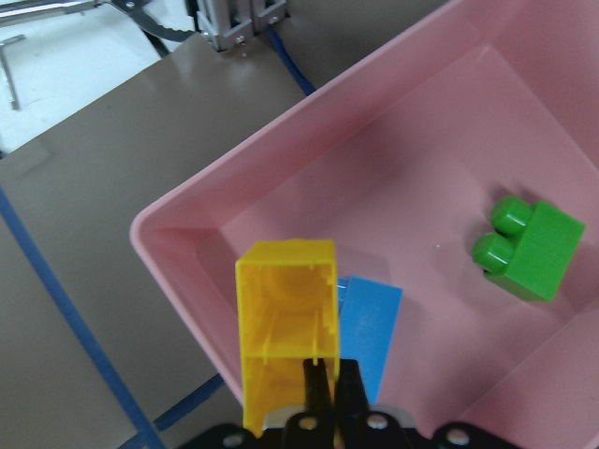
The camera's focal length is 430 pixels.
the green brick offset from fingertips along pointing direction: 13.1 centimetres
the green brick offset left or right of the gripper: 13.7 centimetres to the right
